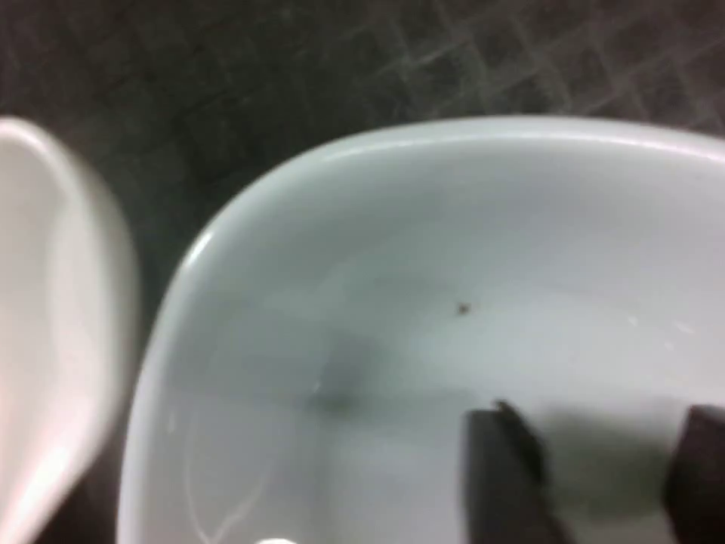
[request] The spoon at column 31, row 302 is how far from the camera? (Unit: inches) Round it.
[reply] 5 in or so.
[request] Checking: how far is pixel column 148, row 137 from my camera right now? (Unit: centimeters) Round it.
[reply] The camera is 13 cm from pixel column 148, row 137.
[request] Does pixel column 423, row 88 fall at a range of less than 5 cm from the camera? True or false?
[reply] false
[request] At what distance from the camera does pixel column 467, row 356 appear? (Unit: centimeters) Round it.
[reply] Looks like 13 cm.
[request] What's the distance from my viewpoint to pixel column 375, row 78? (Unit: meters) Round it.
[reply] Estimated at 0.12 m.
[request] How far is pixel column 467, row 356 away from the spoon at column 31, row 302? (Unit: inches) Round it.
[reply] I get 3 in.
